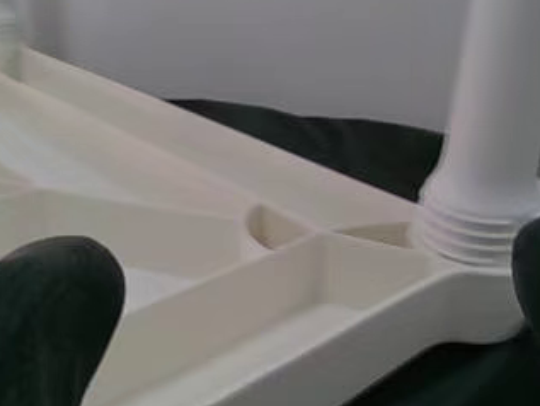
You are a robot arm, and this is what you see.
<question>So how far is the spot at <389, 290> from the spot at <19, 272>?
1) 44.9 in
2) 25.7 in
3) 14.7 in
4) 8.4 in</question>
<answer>4</answer>
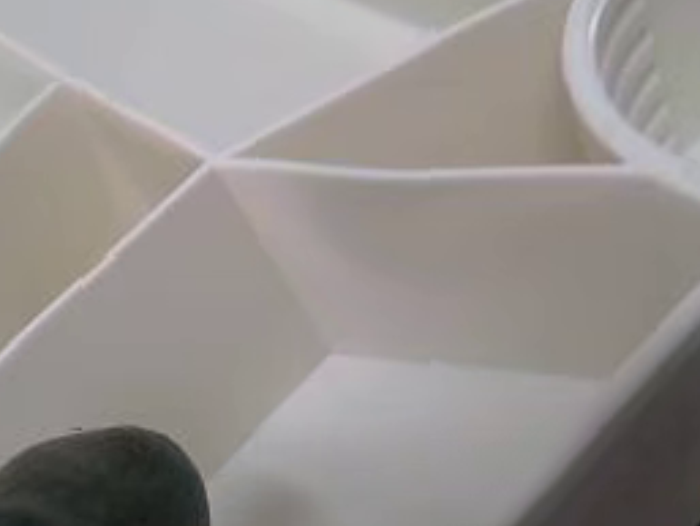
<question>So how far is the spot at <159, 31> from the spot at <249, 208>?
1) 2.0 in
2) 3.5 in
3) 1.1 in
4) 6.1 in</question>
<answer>2</answer>
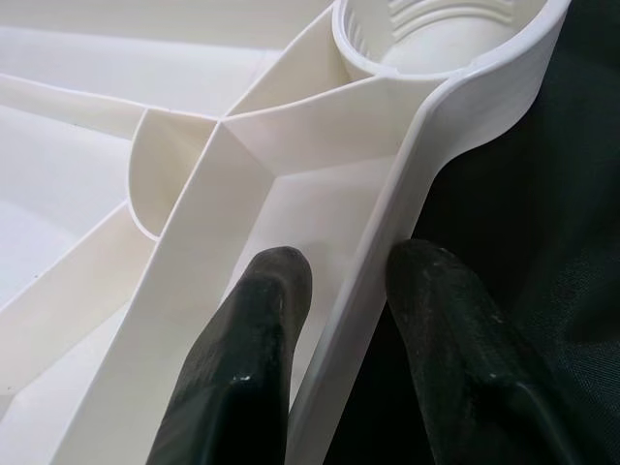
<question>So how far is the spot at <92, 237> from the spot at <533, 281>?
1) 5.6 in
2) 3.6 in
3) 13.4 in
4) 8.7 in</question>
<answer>1</answer>
